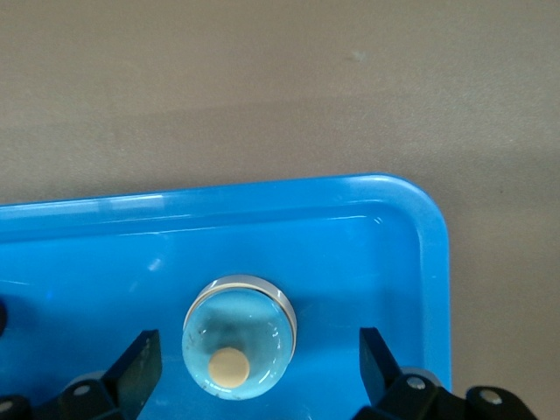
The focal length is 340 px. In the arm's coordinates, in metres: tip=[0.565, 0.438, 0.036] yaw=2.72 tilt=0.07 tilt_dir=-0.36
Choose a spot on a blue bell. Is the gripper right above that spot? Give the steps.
Blue bell: pixel (238, 336)
Where the gripper would land: (260, 332)
Offset right in the image ≈ -0.011 m
Offset up in the image ≈ 0.000 m
Image right, in the arm's axes = (cos(yaw), sin(yaw)) = (cos(2.72), sin(2.72)) = (-0.912, 0.409)
Image up, in the arm's axes = (-sin(yaw), cos(yaw)) = (-0.409, -0.912)
Move = offset right × image right + offset up × image up = -0.011 × (-0.912, 0.409) + 0.000 × (-0.409, -0.912) = (0.010, -0.004) m
New position = tip + move = (0.565, 0.438) + (0.010, -0.004) = (0.575, 0.434) m
Length of the move = √(0.010² + (-0.004)²) = 0.011 m
Lined up (within 0.02 m)? 0.011 < 0.02, so yes
